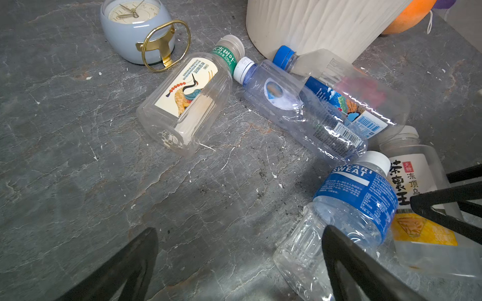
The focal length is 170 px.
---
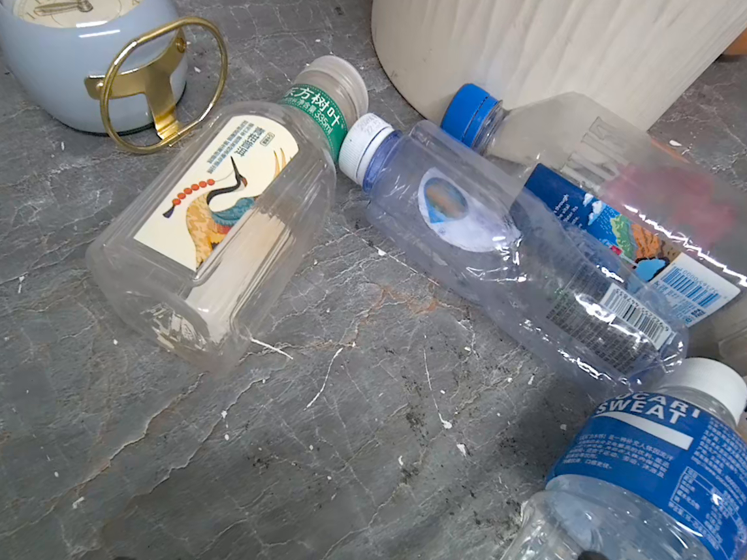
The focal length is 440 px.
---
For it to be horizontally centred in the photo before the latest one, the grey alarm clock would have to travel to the right.
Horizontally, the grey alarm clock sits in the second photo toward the left.
